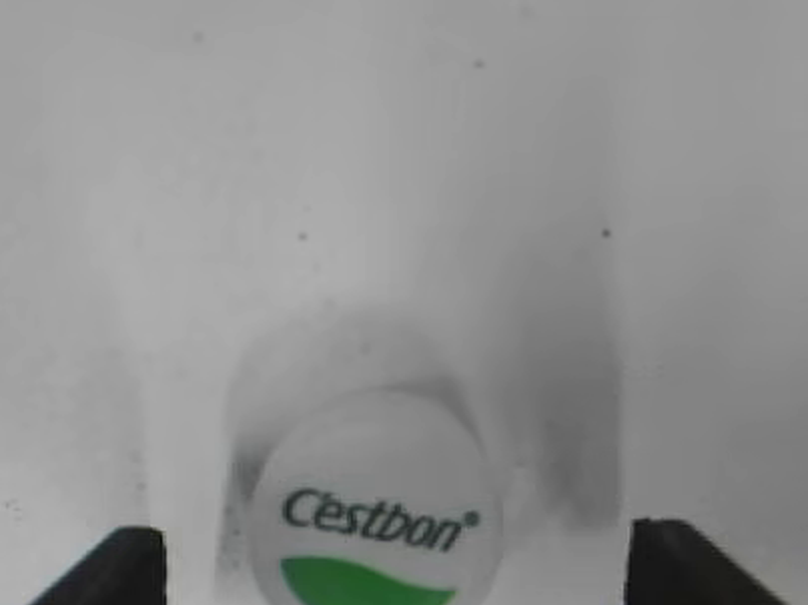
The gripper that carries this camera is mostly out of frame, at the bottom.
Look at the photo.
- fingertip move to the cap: left by 3 mm / up by 15 mm / back by 7 mm
